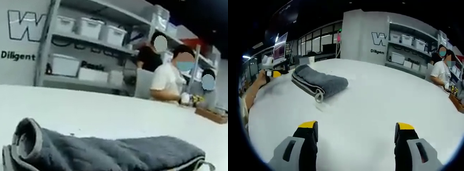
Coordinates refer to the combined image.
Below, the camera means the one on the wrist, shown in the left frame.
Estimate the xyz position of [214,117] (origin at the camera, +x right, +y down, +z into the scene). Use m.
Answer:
(0.816, 0.203, 1.153)

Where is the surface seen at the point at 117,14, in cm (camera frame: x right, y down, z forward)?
(7.2, -111.4, 244.9)

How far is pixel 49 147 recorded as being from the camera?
0.16 meters

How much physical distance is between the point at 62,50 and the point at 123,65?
1178 millimetres

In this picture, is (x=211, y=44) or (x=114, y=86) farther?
(x=211, y=44)

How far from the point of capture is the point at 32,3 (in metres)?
2.11

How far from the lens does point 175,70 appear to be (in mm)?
1628

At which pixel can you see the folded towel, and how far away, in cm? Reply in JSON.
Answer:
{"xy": [99, 170], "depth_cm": 18.0}

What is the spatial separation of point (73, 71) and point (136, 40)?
60.20 inches

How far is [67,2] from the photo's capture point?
218.8 centimetres

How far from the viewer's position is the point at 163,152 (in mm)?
271

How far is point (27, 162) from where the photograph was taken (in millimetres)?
137

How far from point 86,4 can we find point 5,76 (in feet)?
5.07

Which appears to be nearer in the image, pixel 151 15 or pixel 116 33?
pixel 116 33

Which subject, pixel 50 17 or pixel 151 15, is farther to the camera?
pixel 151 15

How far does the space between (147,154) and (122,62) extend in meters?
2.98

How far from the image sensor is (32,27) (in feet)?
7.16

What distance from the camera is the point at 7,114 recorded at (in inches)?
14.77
